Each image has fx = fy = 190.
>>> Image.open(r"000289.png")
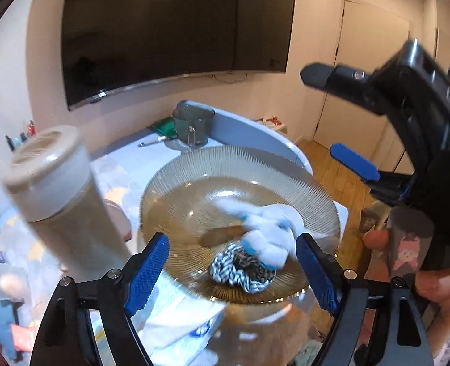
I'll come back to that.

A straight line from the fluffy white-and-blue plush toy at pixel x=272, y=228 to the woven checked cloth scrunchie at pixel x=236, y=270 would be 63 mm long.
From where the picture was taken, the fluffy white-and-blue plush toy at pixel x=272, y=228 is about 202 mm away.
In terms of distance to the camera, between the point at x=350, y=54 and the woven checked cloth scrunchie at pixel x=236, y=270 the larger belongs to the point at x=350, y=54.
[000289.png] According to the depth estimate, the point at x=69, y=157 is 72 mm from the camera.
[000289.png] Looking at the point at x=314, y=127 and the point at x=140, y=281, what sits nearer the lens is the point at x=140, y=281.
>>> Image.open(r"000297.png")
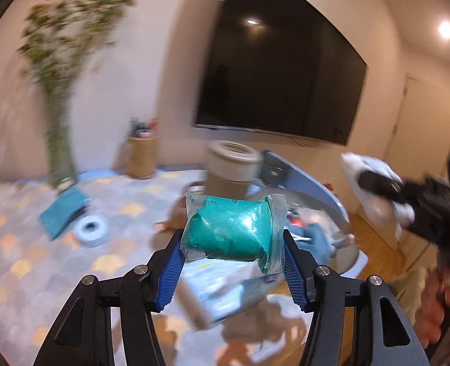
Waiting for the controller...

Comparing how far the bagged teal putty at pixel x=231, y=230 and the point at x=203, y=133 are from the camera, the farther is the point at x=203, y=133.
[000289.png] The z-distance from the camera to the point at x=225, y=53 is 471 mm.
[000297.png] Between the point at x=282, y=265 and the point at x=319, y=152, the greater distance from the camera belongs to the point at x=319, y=152.
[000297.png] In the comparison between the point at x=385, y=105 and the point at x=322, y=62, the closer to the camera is the point at x=322, y=62.
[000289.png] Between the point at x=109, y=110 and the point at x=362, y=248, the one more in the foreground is the point at x=109, y=110.
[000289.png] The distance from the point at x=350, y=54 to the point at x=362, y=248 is 1945 mm.
